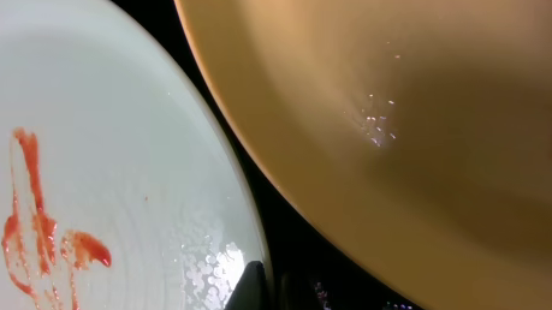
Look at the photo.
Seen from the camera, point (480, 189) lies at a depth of 79 millimetres.
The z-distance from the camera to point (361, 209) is 83 millimetres.
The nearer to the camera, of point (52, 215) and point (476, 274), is point (476, 274).
